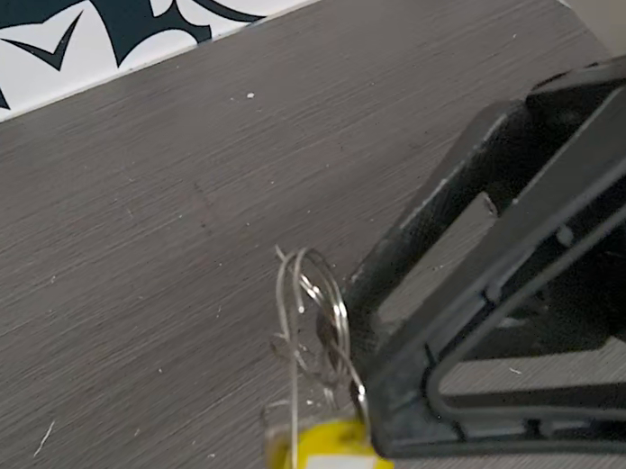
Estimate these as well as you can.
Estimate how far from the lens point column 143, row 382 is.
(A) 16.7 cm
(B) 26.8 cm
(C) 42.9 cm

(C) 42.9 cm

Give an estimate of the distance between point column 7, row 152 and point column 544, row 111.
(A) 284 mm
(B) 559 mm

(B) 559 mm

